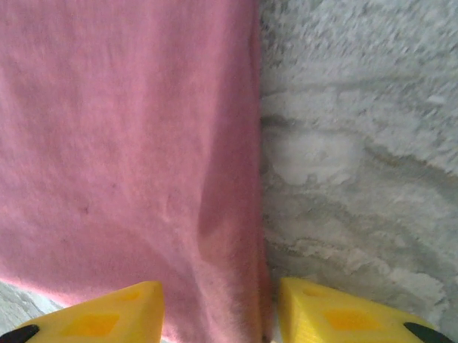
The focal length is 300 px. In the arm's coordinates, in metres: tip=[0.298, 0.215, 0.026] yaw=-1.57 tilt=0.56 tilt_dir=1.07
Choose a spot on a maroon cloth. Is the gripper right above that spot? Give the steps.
Maroon cloth: at (118, 134)
Spot straight below the gripper: (224, 289)
Offset right in the image ≈ -0.045 m
Offset up in the image ≈ 0.050 m
Image right, in the arm's axes = (cos(yaw), sin(yaw)) = (cos(-1.57), sin(-1.57)) = (0.001, -1.000)
Image up, in the arm's axes = (-sin(yaw), cos(yaw)) = (1.000, 0.001)
Move = offset right * image right + offset up * image up = -0.045 * (0.001, -1.000) + 0.050 * (1.000, 0.001) = (0.050, 0.045) m
Target = tip + move = (0.298, 0.215) + (0.050, 0.045) = (0.348, 0.260) m
Distance to move = sqrt(0.050^2 + 0.045^2) = 0.067 m
Lined up (within 0.02 m)? 0.067 >= 0.02, so no
